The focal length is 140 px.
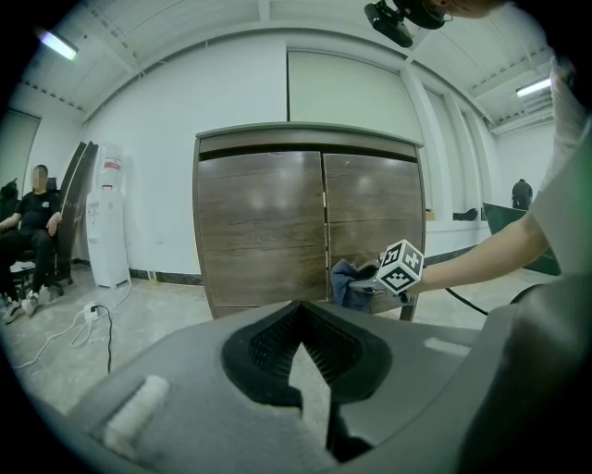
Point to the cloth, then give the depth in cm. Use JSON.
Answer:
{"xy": [342, 282], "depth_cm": 36.2}

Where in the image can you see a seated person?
[32,218]

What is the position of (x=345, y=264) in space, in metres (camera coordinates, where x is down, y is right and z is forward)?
(0.086, 0.140, 0.378)

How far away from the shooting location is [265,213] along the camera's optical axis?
35.7 centimetres

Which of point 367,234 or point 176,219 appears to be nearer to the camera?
point 367,234

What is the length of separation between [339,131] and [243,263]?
0.468m

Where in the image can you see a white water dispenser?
[107, 214]

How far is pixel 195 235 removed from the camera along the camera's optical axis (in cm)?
34.7

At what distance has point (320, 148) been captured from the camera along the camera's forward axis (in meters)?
0.355

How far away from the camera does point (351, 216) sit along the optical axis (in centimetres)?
36.8

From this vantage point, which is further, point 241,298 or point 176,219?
point 176,219

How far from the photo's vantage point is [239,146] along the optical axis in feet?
1.107

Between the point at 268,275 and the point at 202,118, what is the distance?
128.9 centimetres

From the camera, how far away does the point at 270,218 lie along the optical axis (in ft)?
1.179

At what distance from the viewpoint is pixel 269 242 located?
0.365 meters

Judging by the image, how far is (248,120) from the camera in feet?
2.691

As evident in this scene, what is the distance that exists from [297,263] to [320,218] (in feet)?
0.453

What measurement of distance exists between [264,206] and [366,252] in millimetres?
317

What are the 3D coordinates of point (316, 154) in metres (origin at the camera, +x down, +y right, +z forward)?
(-0.220, 0.057, 0.350)

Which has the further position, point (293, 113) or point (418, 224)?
point (293, 113)
